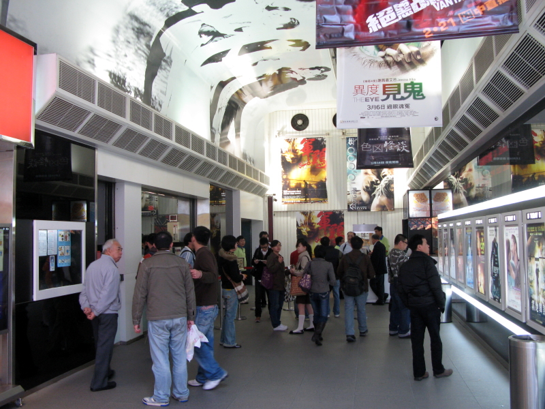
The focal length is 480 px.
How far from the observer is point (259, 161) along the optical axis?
1644 centimetres

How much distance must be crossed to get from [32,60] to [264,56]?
6.87 meters

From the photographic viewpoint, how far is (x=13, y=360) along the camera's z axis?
487cm

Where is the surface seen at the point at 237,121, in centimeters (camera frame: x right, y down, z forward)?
(-101, -239, 1395)

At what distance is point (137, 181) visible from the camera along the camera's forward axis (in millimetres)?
8031

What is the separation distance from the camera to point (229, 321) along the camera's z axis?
693 cm

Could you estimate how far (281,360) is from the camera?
21.2 ft

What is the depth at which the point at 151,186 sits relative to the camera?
8.64 m

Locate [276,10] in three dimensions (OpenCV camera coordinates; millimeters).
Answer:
(68, -3540, 8820)

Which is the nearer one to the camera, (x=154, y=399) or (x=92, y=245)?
(x=154, y=399)

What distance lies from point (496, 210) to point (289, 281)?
479 cm

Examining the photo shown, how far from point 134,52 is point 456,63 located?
537 centimetres

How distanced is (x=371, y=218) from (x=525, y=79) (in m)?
13.2

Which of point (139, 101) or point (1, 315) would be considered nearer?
point (1, 315)

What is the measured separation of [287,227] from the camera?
18.3 meters

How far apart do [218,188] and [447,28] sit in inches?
352

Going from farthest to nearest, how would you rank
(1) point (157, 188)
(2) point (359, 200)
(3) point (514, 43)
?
(2) point (359, 200), (1) point (157, 188), (3) point (514, 43)

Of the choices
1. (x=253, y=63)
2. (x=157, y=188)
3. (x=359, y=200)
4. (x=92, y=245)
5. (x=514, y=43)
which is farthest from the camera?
(x=359, y=200)

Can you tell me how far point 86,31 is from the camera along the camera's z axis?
6438mm

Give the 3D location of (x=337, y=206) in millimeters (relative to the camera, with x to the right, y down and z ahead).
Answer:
(2437, 64, 18094)

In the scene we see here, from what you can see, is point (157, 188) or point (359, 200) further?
point (359, 200)

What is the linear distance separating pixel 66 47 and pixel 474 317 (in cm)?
698

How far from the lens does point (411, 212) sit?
1490cm
